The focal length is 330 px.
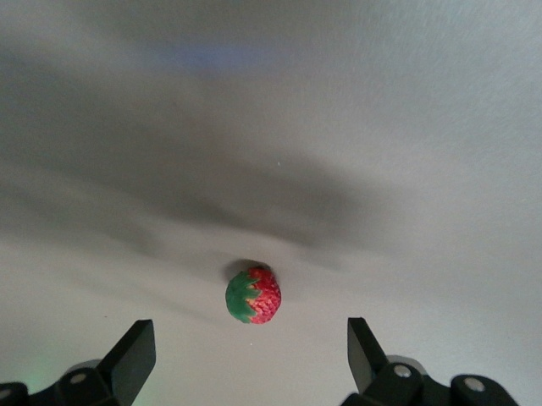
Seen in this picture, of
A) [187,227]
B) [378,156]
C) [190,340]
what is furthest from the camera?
[190,340]

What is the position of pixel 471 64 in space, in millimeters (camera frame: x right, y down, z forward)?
(77, -54, 126)

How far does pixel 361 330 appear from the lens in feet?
0.44

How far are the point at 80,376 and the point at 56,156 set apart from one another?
0.11 meters

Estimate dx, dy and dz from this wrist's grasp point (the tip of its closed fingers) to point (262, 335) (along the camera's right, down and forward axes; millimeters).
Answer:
(3, 39, 82)

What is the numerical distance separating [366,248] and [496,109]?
0.300 feet

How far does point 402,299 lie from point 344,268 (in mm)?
48

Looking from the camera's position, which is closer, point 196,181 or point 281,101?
point 281,101

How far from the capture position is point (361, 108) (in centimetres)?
13.9

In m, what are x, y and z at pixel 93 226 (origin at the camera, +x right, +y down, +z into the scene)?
(-0.106, 0.013, 0.192)

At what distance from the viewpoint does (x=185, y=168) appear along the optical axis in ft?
0.54

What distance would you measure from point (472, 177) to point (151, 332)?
165mm

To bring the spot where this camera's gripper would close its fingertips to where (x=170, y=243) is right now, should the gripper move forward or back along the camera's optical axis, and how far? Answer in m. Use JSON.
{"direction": "forward", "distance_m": 0.032}

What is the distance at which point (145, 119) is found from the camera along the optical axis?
15.0cm

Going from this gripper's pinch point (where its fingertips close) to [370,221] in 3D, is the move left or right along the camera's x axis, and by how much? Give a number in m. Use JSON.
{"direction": "right", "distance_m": 0.063}

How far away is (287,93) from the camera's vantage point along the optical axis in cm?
13.8

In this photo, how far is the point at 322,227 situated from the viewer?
179 mm

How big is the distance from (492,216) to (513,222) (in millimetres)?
12

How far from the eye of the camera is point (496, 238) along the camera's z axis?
175 mm

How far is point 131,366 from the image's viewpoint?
0.12 meters

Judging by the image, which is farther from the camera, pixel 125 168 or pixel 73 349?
pixel 73 349

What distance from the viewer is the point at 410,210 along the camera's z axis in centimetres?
16.8

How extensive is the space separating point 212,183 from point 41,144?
8.6 cm

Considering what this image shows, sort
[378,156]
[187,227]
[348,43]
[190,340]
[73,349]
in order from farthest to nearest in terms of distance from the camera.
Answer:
[73,349]
[190,340]
[187,227]
[378,156]
[348,43]

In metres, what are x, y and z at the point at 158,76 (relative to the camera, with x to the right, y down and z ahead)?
(-0.048, -0.054, 0.138)

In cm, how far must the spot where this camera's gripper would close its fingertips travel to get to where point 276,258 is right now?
4.4
